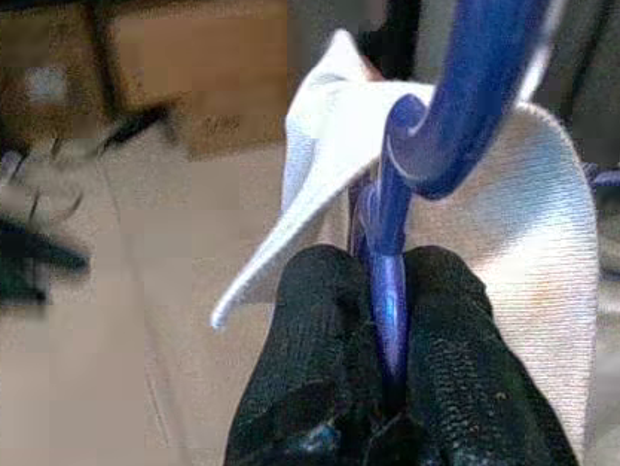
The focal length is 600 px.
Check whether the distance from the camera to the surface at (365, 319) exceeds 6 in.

No.

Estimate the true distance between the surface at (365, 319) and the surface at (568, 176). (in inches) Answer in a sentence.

The estimated distance from the surface at (568, 176) to the surface at (365, 319) is 2.0 in.

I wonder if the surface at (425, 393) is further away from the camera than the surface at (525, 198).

No.

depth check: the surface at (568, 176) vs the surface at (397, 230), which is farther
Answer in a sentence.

Between the surface at (397, 230) and the surface at (568, 176), the one that lies farther from the camera is the surface at (568, 176).

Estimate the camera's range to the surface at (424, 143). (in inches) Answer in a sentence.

In this image, the depth of the surface at (424, 143) is roughly 2.4 in.

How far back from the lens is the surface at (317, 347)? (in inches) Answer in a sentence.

Measured from the camera, the surface at (317, 347) is 2.6 in away.

